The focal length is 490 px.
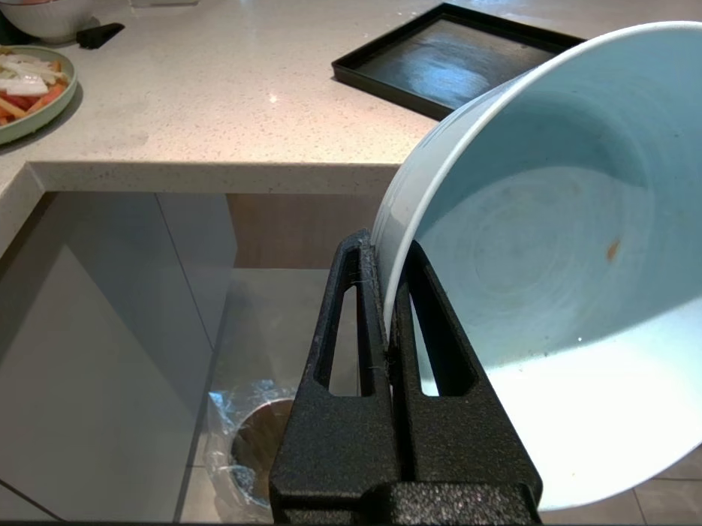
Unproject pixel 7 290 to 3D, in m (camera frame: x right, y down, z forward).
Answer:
(-0.331, 0.026, 0.459)

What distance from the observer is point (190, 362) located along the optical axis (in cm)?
98.8

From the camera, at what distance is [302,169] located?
1.557 ft

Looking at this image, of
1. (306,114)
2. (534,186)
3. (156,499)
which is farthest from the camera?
(156,499)

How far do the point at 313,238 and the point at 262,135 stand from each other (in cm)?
107.0

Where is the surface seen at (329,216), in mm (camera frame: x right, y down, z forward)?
(-76, -152, 1641)

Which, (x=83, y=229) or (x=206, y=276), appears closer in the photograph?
(x=83, y=229)

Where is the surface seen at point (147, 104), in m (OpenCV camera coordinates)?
(-0.226, -0.174, 0.538)

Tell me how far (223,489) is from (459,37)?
0.758m

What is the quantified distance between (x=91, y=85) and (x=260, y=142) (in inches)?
9.53

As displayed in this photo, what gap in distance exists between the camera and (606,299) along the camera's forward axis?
22.8 cm

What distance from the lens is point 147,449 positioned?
0.791 metres

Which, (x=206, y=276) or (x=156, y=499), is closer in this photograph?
(x=156, y=499)

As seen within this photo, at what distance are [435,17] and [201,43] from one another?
31.8 centimetres

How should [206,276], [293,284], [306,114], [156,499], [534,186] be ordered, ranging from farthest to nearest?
[293,284]
[206,276]
[156,499]
[306,114]
[534,186]

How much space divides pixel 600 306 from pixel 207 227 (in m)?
0.976

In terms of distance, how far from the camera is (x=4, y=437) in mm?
455

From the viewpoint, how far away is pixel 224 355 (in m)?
1.268

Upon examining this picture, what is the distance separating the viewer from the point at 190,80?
57.6cm

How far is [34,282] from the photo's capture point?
49.8 cm

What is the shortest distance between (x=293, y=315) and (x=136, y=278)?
65.4cm

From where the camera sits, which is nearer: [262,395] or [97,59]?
[97,59]

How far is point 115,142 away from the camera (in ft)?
1.606
